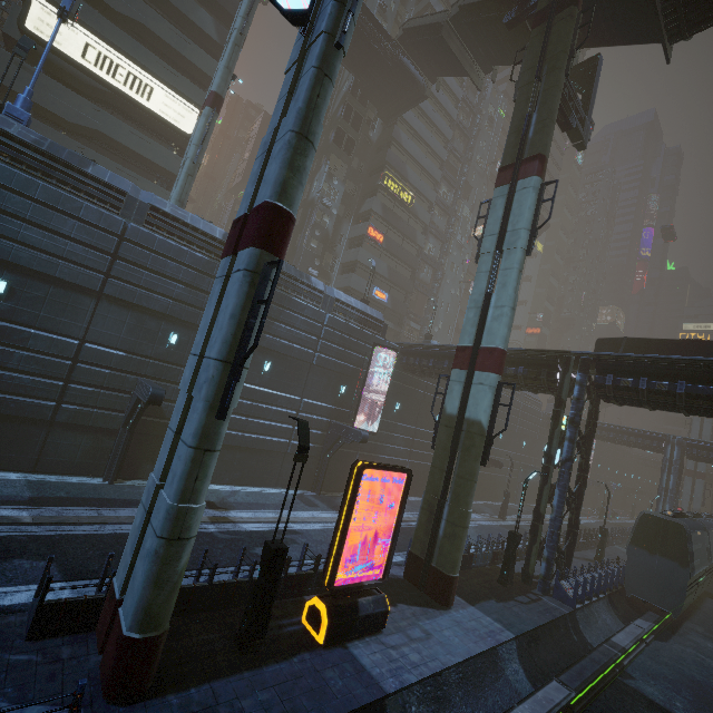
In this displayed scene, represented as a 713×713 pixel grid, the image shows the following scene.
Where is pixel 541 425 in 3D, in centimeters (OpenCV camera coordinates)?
(2436, 900, 4681)

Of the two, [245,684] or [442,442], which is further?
[442,442]

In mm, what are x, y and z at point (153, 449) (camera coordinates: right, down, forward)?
(-10426, 4770, 18281)

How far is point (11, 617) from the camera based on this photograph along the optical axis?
25.7ft

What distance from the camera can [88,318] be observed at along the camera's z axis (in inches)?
640

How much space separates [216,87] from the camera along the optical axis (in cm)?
2141

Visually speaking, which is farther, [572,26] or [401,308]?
[401,308]

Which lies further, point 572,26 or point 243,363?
point 572,26

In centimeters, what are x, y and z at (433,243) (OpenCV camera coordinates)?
(1085, -1585, 4997)

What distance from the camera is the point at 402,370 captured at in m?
29.4

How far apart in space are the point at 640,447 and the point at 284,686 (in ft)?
152

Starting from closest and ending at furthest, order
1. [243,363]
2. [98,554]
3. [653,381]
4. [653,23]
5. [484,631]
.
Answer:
[243,363] < [98,554] < [484,631] < [653,381] < [653,23]

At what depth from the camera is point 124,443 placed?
656 inches

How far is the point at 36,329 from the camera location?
603 inches

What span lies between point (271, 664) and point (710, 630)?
2876 centimetres

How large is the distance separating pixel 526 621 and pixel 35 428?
71.9ft

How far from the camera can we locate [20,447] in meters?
15.1

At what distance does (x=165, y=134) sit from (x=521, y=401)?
1779 inches

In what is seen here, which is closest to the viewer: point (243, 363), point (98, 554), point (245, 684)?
point (243, 363)

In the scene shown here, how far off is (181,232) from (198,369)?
1357 cm

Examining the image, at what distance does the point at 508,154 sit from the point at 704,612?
3345cm

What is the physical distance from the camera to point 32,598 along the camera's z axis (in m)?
8.12

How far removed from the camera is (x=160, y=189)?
27656 millimetres
